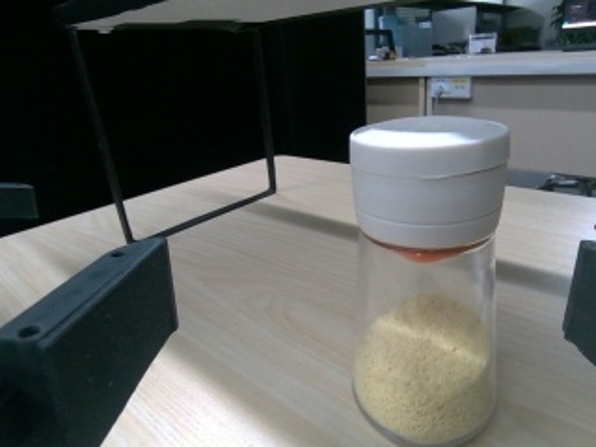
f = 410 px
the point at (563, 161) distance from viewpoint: 138 cm
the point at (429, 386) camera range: 15 cm
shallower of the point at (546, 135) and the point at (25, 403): the point at (25, 403)
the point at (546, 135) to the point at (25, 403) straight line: 167 cm
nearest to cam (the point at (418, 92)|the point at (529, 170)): the point at (529, 170)
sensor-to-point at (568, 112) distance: 132 cm
